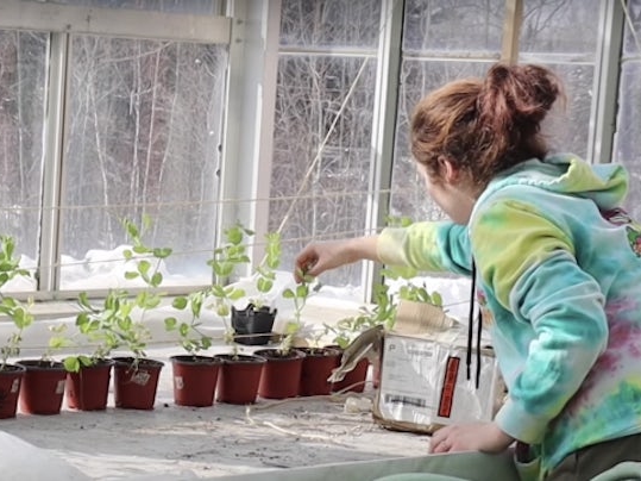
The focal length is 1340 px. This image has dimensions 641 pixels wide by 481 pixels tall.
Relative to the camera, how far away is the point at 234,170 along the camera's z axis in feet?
22.1

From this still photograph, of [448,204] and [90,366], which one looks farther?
[90,366]

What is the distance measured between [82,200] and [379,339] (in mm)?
2631

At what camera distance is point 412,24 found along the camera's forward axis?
20.4ft

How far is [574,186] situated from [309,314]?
13.8 ft

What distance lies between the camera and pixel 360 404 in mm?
4344

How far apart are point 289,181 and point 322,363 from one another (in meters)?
2.23

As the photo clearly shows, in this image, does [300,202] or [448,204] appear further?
[300,202]

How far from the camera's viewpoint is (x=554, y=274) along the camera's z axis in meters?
1.69

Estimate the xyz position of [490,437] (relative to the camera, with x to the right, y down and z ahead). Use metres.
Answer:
(0.23, 0.27, 1.81)

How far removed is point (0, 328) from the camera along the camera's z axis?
188 inches

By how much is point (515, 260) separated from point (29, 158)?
14.9ft

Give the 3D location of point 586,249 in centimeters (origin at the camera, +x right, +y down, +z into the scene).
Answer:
(35, 1, 178)

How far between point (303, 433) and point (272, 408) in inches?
13.3

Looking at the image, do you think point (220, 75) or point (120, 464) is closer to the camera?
point (120, 464)

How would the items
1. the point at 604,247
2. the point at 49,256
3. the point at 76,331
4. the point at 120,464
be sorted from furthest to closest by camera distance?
1. the point at 49,256
2. the point at 76,331
3. the point at 120,464
4. the point at 604,247

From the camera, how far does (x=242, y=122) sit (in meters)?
6.72

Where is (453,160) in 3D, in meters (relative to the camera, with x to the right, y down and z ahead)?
(0.19, -0.11, 1.88)

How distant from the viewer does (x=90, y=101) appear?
611 cm

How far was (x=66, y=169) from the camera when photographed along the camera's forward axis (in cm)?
606

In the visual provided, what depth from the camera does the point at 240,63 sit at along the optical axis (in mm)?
6668

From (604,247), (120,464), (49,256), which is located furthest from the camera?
(49,256)

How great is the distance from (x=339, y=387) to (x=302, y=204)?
6.64 ft
